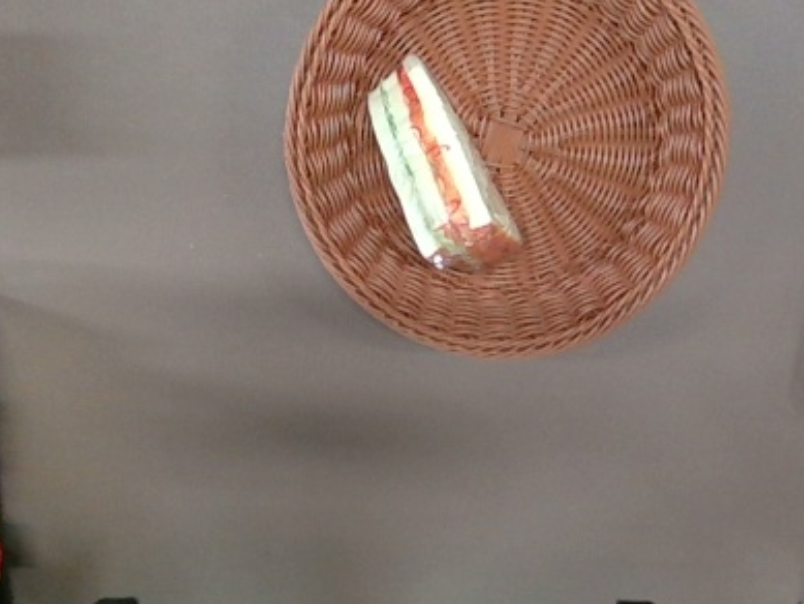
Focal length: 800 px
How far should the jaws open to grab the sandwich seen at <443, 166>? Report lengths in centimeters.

5.8 centimeters.

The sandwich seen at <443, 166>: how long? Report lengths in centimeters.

14.2 centimeters.

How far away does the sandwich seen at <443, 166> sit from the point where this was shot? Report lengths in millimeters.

493 millimeters.

